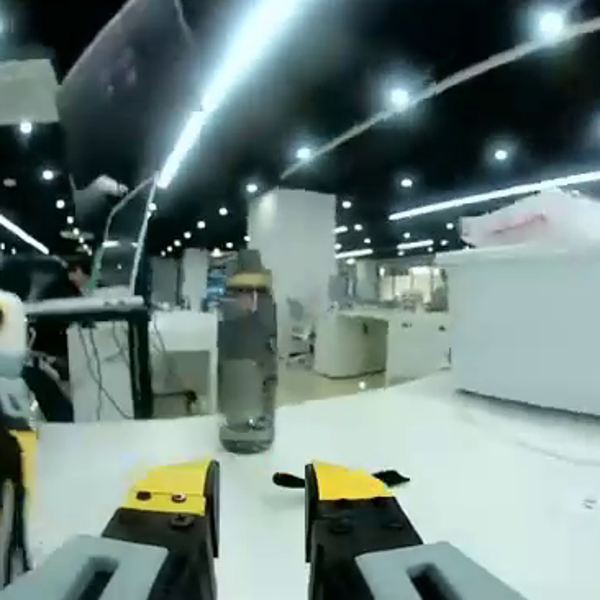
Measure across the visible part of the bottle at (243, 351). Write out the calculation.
True span ≈ 6.9 cm
Edge pixels: (218, 351), (276, 351)
Span in the image = 276 - 218 = 58 px
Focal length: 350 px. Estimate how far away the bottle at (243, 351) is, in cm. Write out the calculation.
Distance from the camera = focal length × true span / span in the image = 350 × 6.9 / 58 = 41.6 cm
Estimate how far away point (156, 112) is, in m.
0.604
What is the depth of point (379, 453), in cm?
38.3
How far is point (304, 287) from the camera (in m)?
5.204
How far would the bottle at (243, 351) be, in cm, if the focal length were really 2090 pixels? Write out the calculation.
Distance from the camera = focal length × true span / span in the image = 2090 × 6.9 / 58 = 248.6 cm
